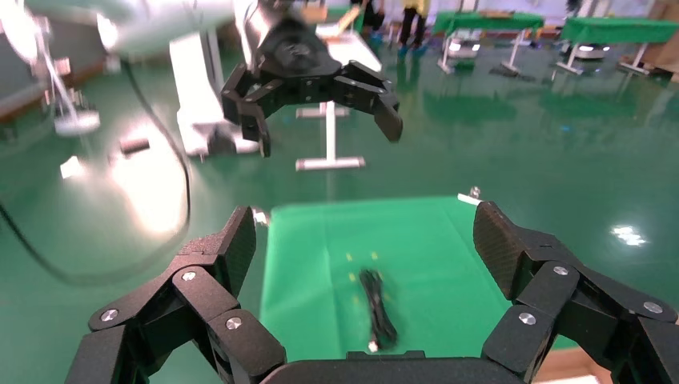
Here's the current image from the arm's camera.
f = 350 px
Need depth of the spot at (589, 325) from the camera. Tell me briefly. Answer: Approximately 4 inches.
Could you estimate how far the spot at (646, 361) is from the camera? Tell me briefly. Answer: 3 inches or so.
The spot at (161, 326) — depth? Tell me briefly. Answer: Approximately 4 inches.
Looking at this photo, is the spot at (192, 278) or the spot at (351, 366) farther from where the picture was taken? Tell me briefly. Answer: the spot at (192, 278)
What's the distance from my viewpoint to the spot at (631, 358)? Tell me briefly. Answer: Depth: 3 inches.
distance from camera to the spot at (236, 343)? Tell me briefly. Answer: Maybe 3 inches.
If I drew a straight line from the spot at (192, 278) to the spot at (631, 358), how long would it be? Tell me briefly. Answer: My estimate is 4 inches.
